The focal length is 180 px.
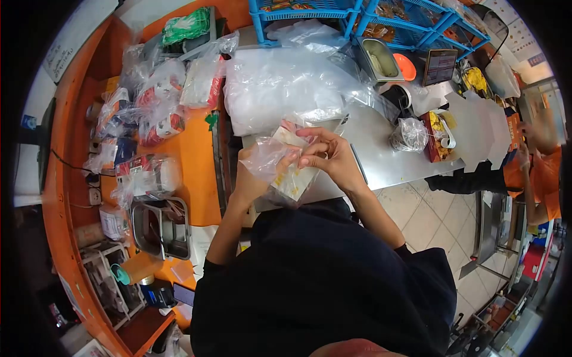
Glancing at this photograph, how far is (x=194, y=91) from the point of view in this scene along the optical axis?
0.430 metres

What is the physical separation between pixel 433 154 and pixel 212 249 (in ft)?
2.309

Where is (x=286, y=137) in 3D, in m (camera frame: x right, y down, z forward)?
(-0.017, -0.094, 0.350)

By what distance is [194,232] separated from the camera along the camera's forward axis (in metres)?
0.525

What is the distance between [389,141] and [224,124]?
21.13 inches

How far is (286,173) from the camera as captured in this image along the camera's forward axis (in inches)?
13.61

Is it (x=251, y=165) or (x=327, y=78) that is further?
(x=327, y=78)

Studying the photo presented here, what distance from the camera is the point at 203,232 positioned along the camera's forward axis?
52.5cm

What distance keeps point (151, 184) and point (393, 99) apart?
756 mm

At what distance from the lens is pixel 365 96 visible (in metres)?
0.489

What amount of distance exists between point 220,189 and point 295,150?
12.48 inches

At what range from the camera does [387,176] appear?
517 mm

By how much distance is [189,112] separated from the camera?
0.491 meters

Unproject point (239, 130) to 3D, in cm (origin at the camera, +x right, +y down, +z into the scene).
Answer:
(-15.6, -15.7, 48.2)

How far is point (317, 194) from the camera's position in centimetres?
51.3

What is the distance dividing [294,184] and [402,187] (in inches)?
53.98

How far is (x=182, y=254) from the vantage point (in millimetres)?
561

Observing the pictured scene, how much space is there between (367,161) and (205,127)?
521mm

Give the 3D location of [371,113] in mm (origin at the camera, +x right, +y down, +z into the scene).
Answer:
(250, -239, 535)
